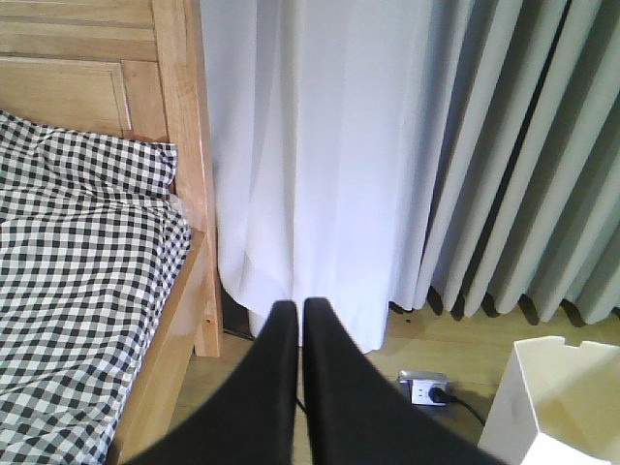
Please tell me the depth of the power strip at (425, 390) as seen from the camera. If something is missing from the image, reply "None".

about 115.4 centimetres

Please determine how far apart the surface at (370, 274) and the surface at (357, 224) are.

about 13.3 centimetres

Is a thick post in the frame? Write 1 for yes and 0 for no.

1

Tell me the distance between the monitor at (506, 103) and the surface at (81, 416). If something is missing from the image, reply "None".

None

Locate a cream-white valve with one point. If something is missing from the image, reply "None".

None

